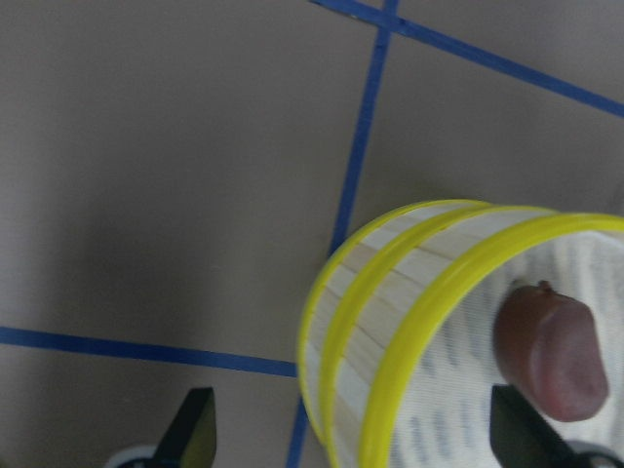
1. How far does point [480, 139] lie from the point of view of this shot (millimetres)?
319 millimetres
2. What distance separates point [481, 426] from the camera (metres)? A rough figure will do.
0.25 metres
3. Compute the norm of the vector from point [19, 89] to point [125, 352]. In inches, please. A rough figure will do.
6 inches
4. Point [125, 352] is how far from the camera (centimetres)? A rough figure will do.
28 centimetres
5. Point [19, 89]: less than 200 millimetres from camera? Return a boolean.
false
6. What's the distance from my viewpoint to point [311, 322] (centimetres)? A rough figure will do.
28 centimetres
